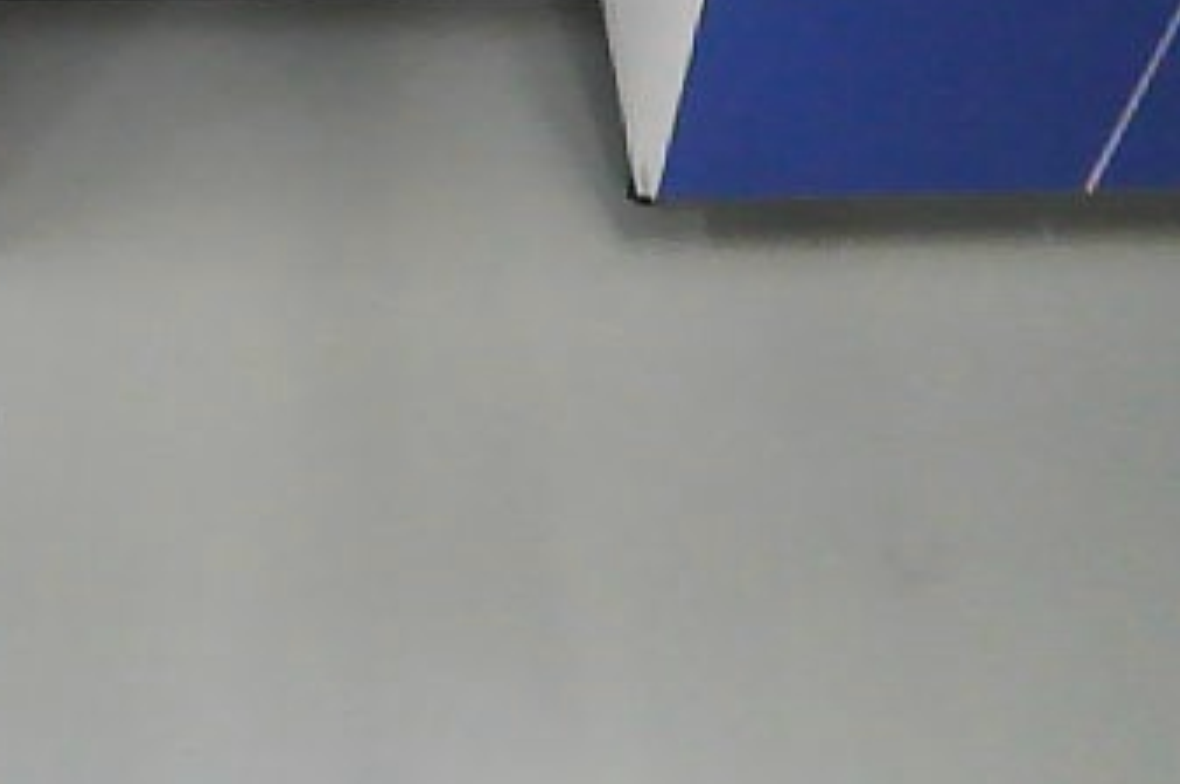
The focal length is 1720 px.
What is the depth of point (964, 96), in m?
1.47
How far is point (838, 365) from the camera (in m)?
1.55
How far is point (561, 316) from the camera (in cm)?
158.8
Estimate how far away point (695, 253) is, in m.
1.63
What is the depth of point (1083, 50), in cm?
142.8
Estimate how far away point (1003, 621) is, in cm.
140.3
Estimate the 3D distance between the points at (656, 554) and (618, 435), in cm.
11.6
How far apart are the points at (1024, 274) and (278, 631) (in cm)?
78.6
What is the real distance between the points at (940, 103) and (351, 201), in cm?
55.6
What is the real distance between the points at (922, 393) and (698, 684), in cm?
36.7
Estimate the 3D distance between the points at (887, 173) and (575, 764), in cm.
59.1
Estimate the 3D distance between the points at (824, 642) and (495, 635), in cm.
26.8
